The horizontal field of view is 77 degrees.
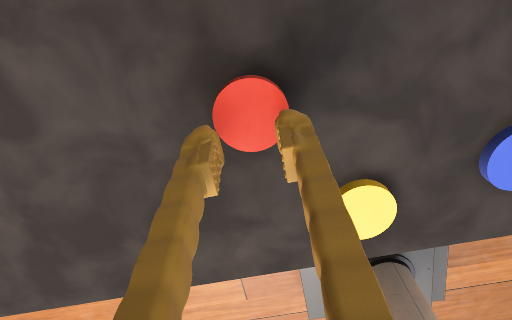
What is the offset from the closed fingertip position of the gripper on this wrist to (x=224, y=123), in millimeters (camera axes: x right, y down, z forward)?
(-14, -11, 11)

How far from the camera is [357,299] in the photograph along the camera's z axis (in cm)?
6.6

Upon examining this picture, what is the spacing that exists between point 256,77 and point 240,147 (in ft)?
0.138

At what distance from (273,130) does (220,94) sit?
37mm

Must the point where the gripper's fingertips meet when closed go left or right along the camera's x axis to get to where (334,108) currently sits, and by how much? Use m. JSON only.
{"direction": "right", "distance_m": 0.050}

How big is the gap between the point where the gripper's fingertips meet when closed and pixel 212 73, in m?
0.044

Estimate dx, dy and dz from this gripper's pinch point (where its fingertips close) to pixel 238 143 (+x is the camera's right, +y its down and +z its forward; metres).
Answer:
(-0.007, 0.000, 0.016)

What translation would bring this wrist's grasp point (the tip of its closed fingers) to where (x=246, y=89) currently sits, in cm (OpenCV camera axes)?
(-0.1, -2.9, 0.2)

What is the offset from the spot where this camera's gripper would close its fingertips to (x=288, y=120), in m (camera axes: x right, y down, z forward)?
(0.020, -0.009, -0.016)

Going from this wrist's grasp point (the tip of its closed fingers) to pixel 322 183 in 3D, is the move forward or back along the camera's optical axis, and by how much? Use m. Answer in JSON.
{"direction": "back", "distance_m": 0.066}

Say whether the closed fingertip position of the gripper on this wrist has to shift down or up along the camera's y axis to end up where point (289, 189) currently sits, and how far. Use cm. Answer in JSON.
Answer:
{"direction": "down", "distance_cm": 3.0}

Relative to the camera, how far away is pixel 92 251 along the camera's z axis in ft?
0.770

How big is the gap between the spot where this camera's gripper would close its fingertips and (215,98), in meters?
0.035

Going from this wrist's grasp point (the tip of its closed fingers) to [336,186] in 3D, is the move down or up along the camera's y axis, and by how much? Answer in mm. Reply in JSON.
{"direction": "down", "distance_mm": 19}

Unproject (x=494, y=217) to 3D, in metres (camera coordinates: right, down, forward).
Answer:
(0.170, 0.041, 0.227)

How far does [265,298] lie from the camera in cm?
137.0

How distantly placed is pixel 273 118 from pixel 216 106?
33 millimetres

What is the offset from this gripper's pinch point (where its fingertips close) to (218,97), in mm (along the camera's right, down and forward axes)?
(-17, -25, 4)

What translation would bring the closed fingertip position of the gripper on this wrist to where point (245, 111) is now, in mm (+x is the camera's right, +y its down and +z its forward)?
(-2, -17, 8)

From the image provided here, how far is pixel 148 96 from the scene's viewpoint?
18.4 centimetres
